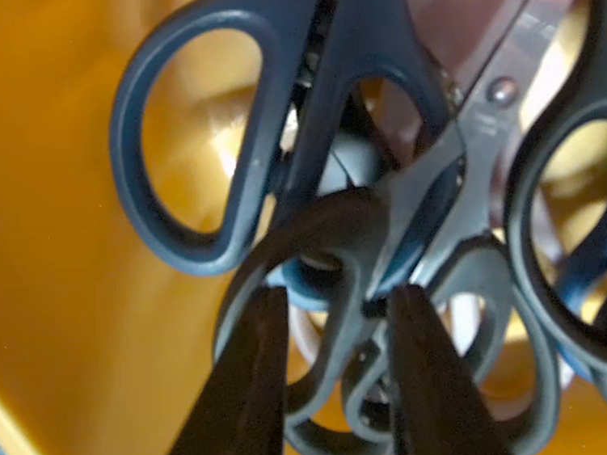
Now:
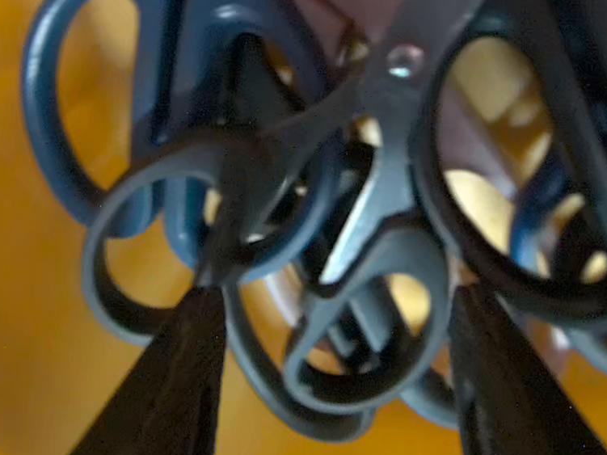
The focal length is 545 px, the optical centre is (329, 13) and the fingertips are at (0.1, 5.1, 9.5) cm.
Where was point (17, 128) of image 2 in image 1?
[100, 141]
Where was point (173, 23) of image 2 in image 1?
[304, 70]
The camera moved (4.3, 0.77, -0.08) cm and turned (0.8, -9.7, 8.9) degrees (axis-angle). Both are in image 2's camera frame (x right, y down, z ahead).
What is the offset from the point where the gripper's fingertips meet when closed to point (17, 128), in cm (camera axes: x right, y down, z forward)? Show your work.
Same point in image 1: (100, 141)
Lens distortion: small
Corrected for the turn = (100, 141) rotated by (-0.8, 9.7, -8.9) degrees = (223, 168)
Shift in x = 223 − 17 = 206 px
Pixels from centre = 223 − 329 = -106 px
Depth = (focal length × move right − pixels from centre × move ahead) / shift = (545 × 4.3 − (-106) × (-0.08)) / 206 = (2343.5 − 8.48) / 206 = 2335.02 / 206 = 11.3 cm
Right of the camera ≈ -6.5 cm
Down from the camera ≈ 2.2 cm
From the fingertips = (right, down, depth) − fingertips = (-6.5, 2.2, 11.3) − (0.1, 5.1, 9.5) = (-6.6, -2.9, 1.8) cm
Between the fingers? no
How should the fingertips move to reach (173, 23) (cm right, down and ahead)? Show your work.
Same point in image 1: (304, 70)
Lens distortion: small
Corrected for the turn = (304, 70) rotated by (-0.8, 9.7, -8.9) degrees = (406, 74)
Shift in x = 406 − 173 = 233 px
Pixels from centre = 406 − 329 = 77 px
Depth = (focal length × move right − pixels from centre × move ahead) / shift = (545 × 4.3 − 77 × (-0.08)) / 233 = (2343.5 − (-6.16)) / 233 = 2349.66 / 233 = 10.1 cm
Right of the camera = (x − centre x) × depth / focal length = (173 − 329) × 10.1 / 545 = -2.9 cm
Down from the camera = (y − centre y) × depth / focal length = (23 − 13) × 10.1 / 545 = 0.2 cm
From the fingertips = (right, down, depth) − fingertips = (-2.9, 0.2, 10.1) − (0.1, 5.1, 9.5) = (-3.0, -4.9, 0.6) cm
Between the fingers? no
